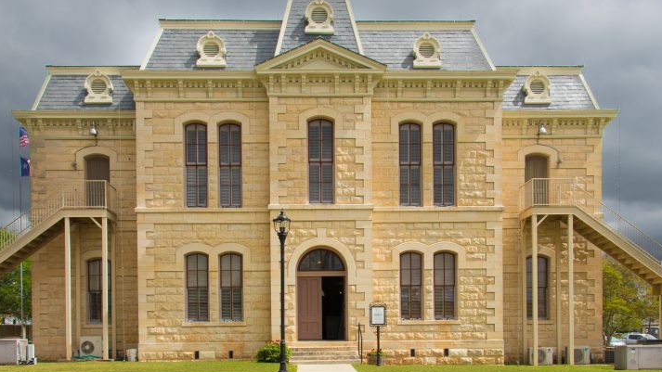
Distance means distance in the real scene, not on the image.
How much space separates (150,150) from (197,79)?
111 inches

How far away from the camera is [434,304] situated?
26225 mm

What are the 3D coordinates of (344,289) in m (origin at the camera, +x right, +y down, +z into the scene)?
(0.46, 3.43, 26.01)

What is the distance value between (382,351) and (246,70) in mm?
10186

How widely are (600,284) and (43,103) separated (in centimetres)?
2092

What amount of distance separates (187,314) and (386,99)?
9789mm

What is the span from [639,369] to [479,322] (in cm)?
542

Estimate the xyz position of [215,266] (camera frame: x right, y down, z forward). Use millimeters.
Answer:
(-3795, 2662, 25966)

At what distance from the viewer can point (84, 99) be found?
28.3 m

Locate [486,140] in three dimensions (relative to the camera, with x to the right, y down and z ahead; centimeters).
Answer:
(526, -154, 2668)

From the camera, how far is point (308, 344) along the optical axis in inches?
990

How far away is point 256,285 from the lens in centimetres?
2591

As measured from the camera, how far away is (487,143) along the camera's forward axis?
87.5 feet

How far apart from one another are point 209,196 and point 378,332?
7.21 metres

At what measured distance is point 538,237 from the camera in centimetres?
2810

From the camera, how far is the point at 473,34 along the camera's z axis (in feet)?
92.9

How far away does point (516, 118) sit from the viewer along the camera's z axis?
2850 centimetres

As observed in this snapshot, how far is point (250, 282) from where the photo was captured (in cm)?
2590
